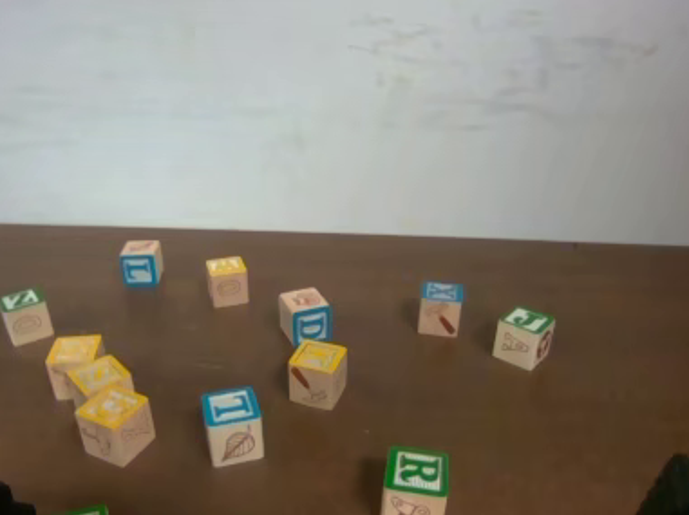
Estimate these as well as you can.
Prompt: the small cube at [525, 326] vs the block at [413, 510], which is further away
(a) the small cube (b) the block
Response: a

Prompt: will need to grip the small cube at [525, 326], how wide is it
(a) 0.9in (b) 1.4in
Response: b

